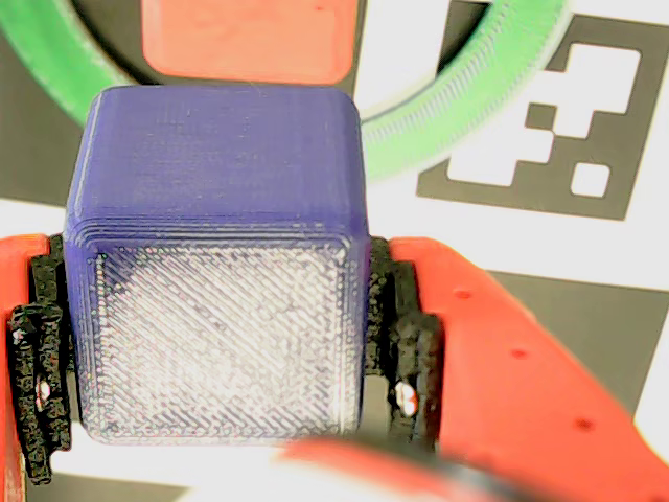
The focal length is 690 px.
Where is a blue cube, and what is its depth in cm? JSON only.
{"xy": [216, 235], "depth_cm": 10.3}
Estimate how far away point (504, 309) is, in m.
0.107
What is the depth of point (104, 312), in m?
0.105
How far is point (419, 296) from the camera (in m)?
0.114
